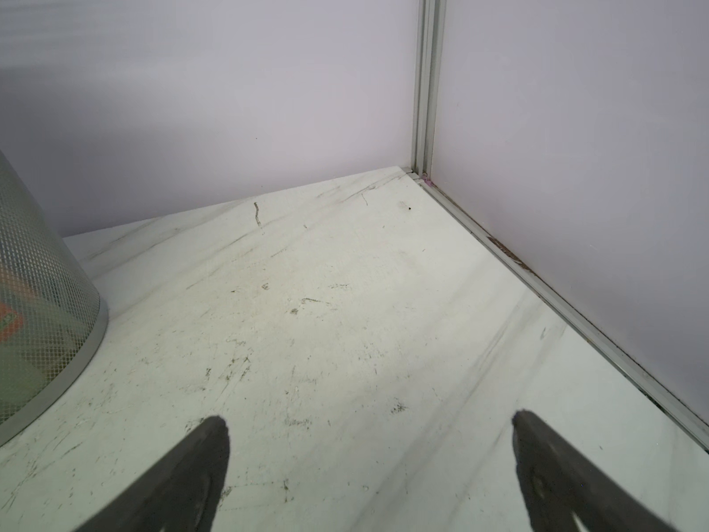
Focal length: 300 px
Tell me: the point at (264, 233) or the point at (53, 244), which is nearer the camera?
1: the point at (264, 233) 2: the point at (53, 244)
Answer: 2
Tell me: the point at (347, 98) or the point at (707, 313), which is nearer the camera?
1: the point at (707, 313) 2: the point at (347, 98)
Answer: 1
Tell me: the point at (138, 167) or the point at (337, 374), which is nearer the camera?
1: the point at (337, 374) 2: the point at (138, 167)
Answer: 1
